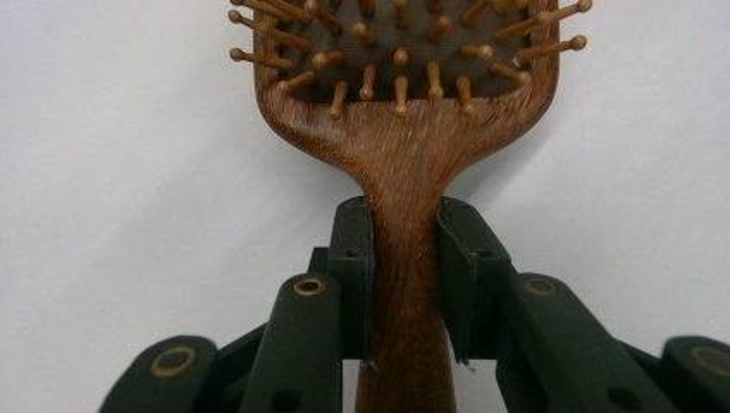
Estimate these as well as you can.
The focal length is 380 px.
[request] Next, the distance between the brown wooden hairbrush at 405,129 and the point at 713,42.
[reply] 125mm.
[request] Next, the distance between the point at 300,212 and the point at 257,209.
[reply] 16mm.
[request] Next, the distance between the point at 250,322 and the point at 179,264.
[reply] 34mm.
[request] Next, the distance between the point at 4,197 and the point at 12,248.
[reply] 22mm.
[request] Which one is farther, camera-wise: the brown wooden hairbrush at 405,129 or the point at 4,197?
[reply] The point at 4,197.
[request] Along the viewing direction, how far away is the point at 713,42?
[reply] 128mm.
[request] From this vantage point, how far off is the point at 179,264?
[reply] 134mm.
